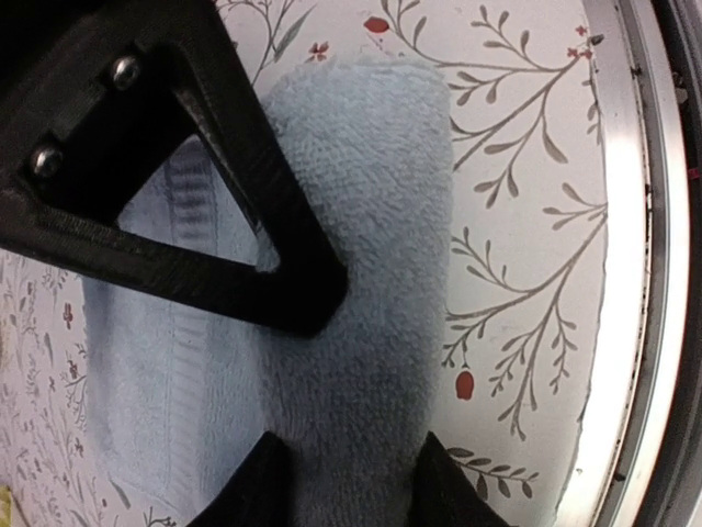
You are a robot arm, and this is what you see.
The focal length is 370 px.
[INFO] farther from camera (point (137, 450) vs point (538, 71)): point (137, 450)
[INFO] point (181, 402) depth from viewpoint: 5.3 in
[INFO] point (302, 235)/point (431, 239) farther from lens: point (431, 239)
[INFO] estimated depth of point (32, 323): 9.1 in
[INFO] point (137, 450) ↔ point (431, 239) distance: 6.5 in
